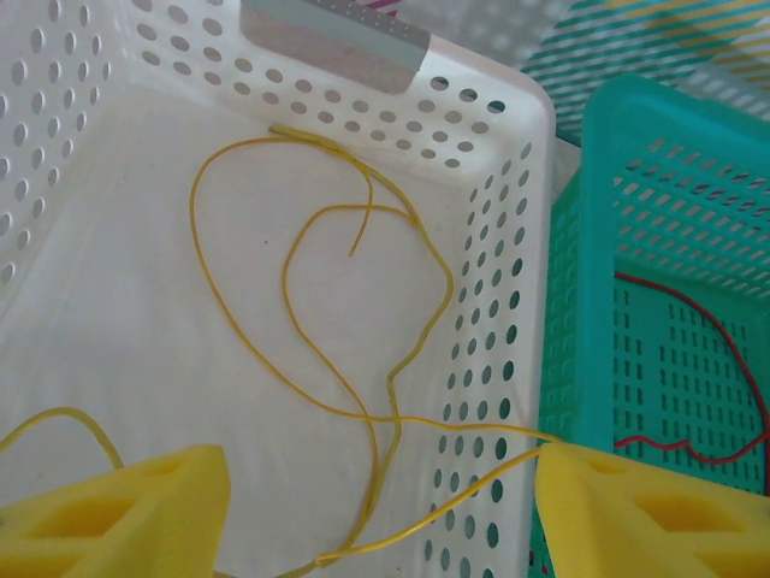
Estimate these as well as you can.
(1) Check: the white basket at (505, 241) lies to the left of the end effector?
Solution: No.
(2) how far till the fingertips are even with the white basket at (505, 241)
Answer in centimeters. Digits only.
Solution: 13.6
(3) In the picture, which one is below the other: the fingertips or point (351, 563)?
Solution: Point (351, 563).
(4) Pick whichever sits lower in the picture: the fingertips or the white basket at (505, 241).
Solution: The fingertips.
